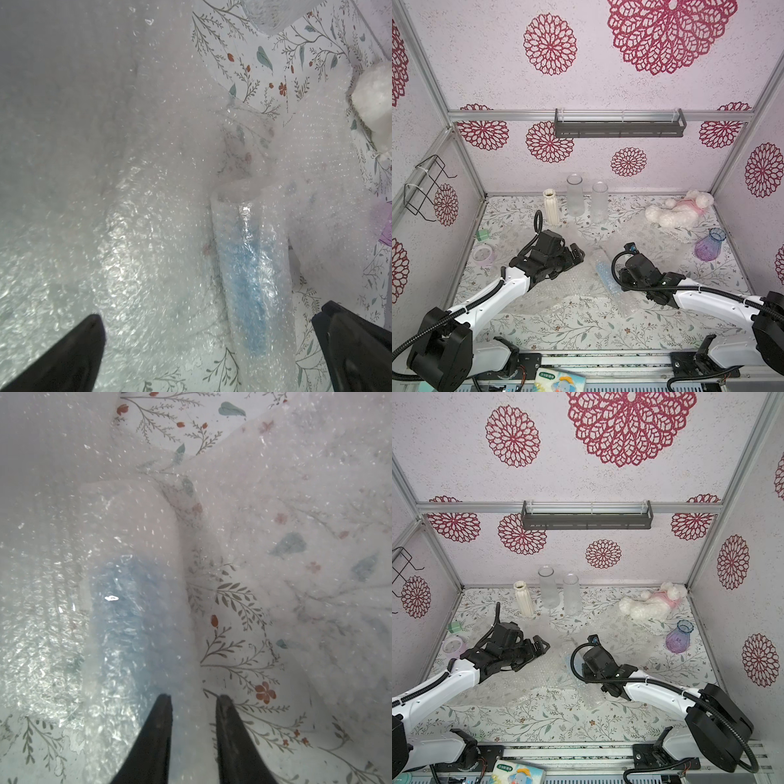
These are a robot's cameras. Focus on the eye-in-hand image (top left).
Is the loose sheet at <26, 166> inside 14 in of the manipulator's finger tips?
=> yep
